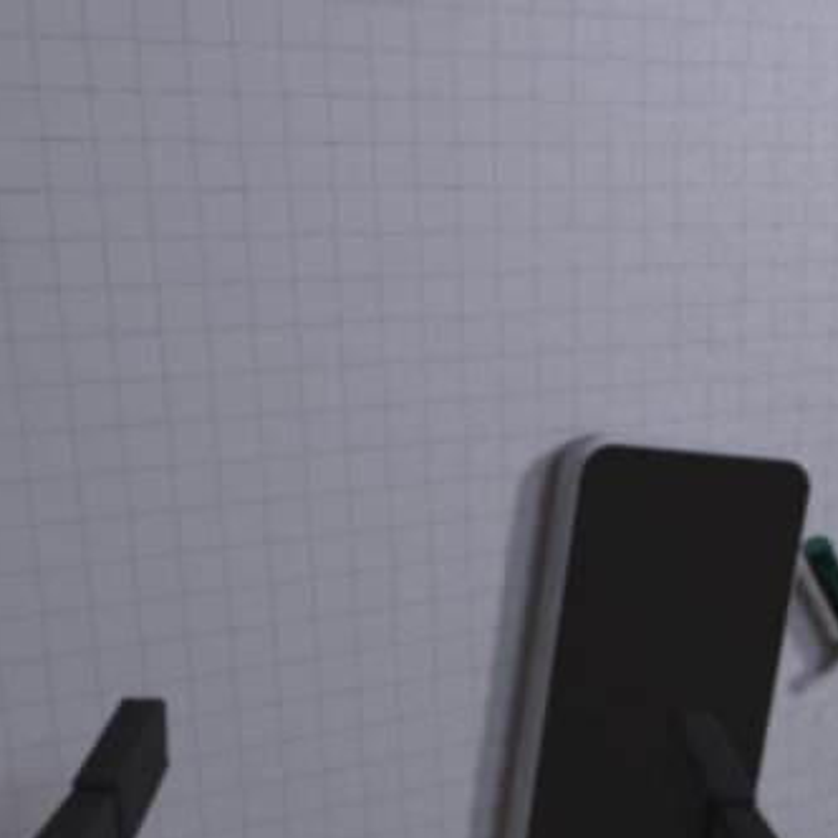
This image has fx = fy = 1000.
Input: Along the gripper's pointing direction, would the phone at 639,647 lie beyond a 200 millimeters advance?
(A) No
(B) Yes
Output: (A)
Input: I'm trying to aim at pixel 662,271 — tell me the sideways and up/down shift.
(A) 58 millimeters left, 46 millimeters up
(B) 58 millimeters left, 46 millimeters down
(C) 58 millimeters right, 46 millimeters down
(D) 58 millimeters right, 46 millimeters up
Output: (D)
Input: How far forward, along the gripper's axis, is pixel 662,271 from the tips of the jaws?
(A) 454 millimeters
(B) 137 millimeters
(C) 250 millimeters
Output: (B)
